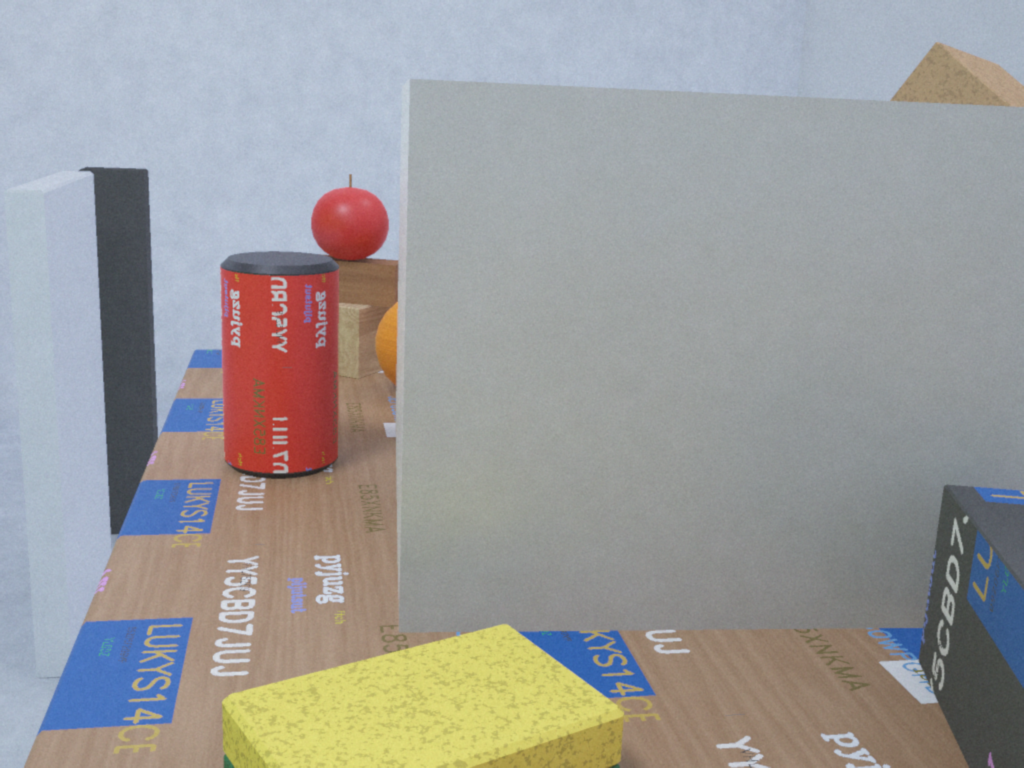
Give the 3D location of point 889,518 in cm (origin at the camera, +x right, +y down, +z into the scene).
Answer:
(15.9, 5.7, 46.9)

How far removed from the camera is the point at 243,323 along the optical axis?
2.006 feet

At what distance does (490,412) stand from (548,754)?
14.3 centimetres

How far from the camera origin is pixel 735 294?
43.8 centimetres

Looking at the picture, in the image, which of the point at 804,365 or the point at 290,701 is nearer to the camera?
the point at 290,701

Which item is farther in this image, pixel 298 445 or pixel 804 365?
pixel 298 445

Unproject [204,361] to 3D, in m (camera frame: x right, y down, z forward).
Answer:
(-0.248, -0.018, 0.900)

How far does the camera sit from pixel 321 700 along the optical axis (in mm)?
354

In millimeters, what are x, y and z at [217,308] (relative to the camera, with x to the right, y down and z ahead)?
(-848, -217, 3210)

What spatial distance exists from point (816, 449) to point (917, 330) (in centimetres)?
6.2

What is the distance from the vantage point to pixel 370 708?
0.351 metres

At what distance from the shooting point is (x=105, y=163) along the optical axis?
2.952 metres

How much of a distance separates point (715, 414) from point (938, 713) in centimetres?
13.9

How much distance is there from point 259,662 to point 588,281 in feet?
0.637

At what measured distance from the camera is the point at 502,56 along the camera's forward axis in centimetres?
353.0

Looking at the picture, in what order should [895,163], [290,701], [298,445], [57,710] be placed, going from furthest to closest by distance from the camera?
[298,445]
[895,163]
[57,710]
[290,701]

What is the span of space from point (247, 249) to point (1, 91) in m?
0.754

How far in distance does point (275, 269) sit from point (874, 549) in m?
0.337

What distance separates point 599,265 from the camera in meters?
0.430

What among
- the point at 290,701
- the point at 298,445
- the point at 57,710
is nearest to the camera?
the point at 290,701

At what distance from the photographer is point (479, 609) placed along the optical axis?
46.0cm

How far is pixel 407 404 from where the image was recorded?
43.5 centimetres
